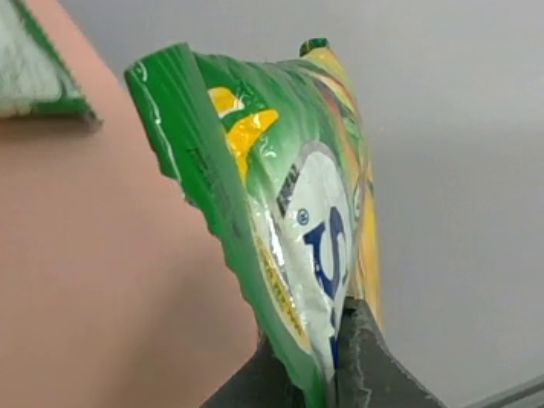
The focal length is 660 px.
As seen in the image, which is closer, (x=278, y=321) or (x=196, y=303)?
(x=278, y=321)

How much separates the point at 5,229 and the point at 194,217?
90 millimetres

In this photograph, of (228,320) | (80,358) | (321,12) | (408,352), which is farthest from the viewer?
(408,352)

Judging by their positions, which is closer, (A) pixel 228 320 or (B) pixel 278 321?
(B) pixel 278 321

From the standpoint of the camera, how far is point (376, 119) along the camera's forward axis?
534 millimetres

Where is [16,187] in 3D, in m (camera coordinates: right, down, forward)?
(-0.086, -0.005, 0.232)

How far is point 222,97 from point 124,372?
0.154m

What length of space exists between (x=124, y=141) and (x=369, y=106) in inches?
11.18

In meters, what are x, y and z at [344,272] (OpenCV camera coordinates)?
(0.013, 0.012, 0.113)

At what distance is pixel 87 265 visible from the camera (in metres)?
0.238

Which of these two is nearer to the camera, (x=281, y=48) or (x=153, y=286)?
(x=153, y=286)

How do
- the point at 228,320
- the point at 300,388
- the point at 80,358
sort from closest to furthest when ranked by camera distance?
the point at 300,388
the point at 80,358
the point at 228,320

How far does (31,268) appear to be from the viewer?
0.721ft

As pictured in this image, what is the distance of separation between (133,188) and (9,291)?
7.6cm

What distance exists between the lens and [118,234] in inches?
10.06

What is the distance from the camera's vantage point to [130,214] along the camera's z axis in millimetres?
265

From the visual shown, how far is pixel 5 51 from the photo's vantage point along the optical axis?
220mm

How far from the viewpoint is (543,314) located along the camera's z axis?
62.4cm

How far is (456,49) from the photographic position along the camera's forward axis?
0.490m

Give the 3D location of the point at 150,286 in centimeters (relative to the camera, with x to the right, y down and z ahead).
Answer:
(-4.5, 3.1, 25.4)

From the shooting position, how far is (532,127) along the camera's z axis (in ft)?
1.689

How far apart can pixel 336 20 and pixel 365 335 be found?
1.352ft

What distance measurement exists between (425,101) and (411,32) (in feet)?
0.187
